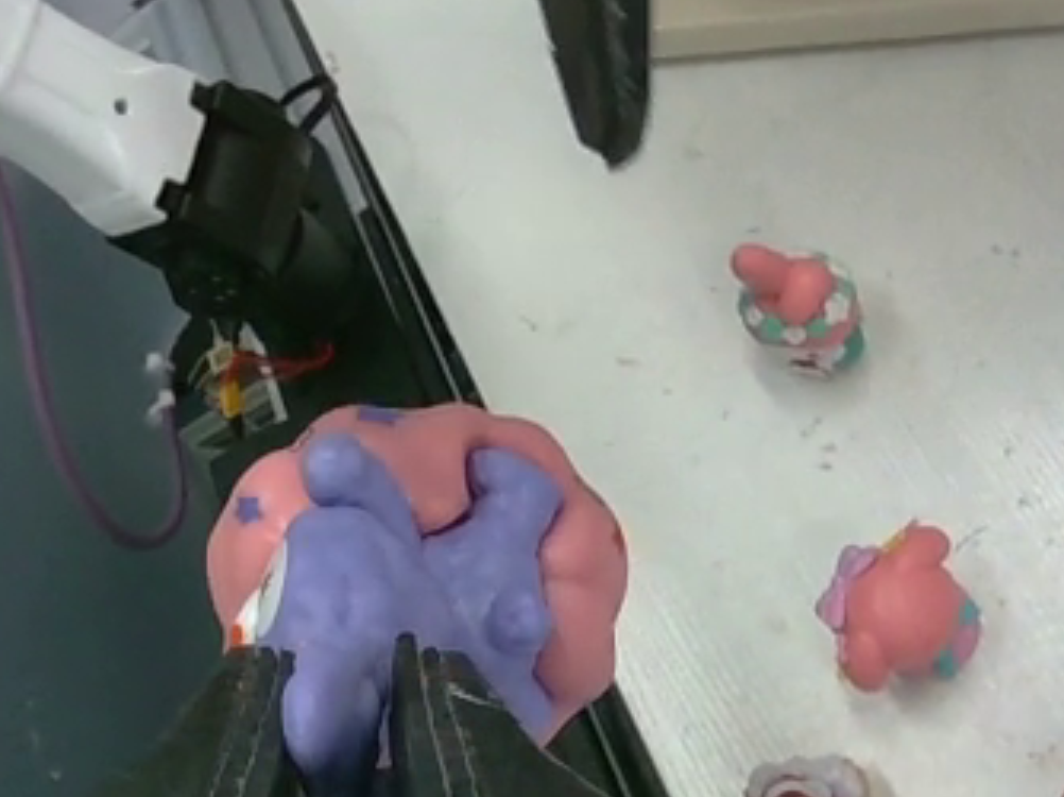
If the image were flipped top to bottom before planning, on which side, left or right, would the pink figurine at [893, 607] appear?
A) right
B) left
A
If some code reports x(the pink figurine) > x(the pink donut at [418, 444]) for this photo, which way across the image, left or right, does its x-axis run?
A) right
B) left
A
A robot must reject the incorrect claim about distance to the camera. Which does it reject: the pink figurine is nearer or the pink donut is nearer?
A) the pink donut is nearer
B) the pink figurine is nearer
B
